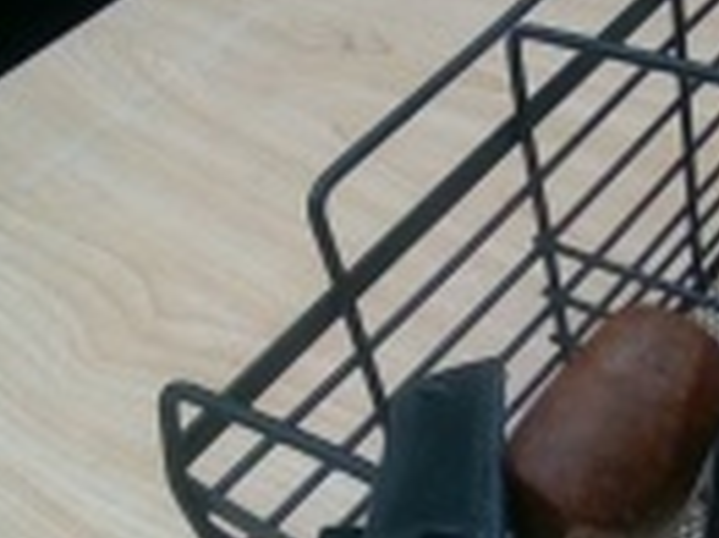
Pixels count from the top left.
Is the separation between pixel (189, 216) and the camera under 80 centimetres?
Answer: Yes
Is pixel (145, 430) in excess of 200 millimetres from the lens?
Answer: Yes
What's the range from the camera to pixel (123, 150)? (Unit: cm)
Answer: 51.5 centimetres.
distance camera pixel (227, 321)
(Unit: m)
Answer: Its depth is about 0.418 metres.
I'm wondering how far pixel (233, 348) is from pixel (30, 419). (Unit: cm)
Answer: It comes to 7.1 centimetres.
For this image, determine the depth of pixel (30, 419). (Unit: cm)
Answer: About 40.6 centimetres.
